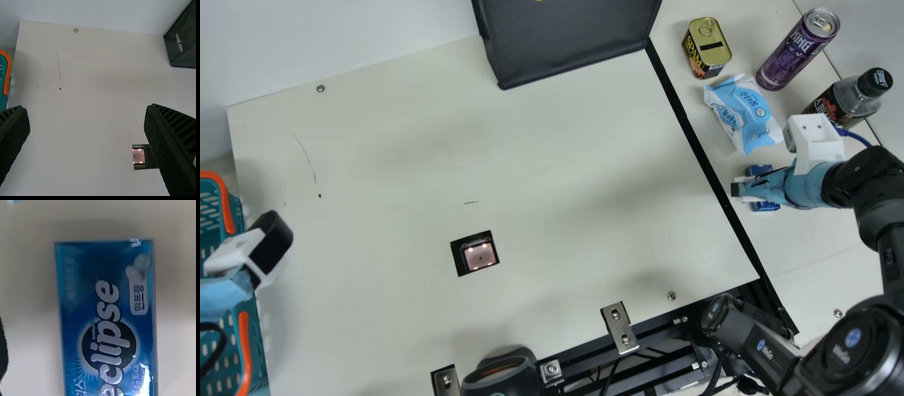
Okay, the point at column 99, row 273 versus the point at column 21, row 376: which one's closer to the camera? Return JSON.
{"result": "point at column 99, row 273"}
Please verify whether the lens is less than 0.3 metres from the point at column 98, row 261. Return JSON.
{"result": true}
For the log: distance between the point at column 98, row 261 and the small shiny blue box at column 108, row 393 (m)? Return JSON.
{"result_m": 0.053}
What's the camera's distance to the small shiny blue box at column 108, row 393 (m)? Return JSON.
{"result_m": 0.138}
